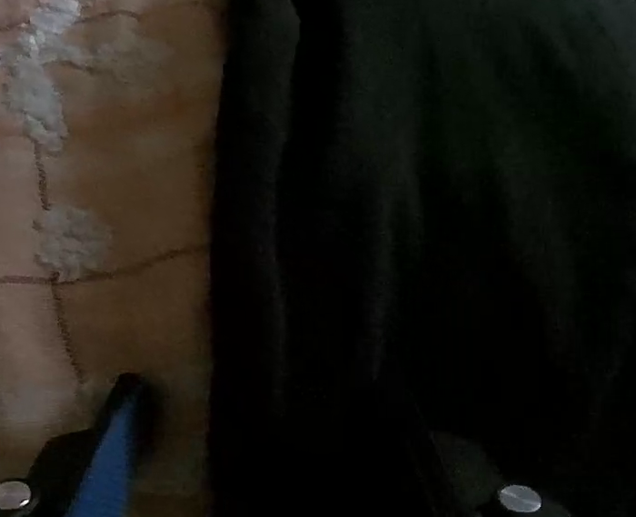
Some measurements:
How far apart, point to point, are the spot at pixel <165, 418> and the spot at pixel <150, 311>?
(1) 0.9 inches (2) 0.5 inches
=> (1) 0.9 inches
How far apart, point to point, are the spot at pixel <377, 253> and the spot at pixel <113, 229>?
(1) 0.8 inches (2) 0.5 inches (3) 2.3 inches (4) 1.4 inches
=> (3) 2.3 inches
How far apart, point to point, are the spot at pixel <461, 93> and the spot at pixel <368, 221>?
(1) 1.9 inches (2) 3.3 inches
=> (1) 1.9 inches
Which of these two is further from the camera: the spot at pixel <461, 93>, the spot at pixel <368, 221>?
(1) the spot at pixel <461, 93> (2) the spot at pixel <368, 221>
=> (1) the spot at pixel <461, 93>
Is the camera more than 10 inches away from the spot at pixel <377, 253>?
(1) Yes (2) No
=> (2) No
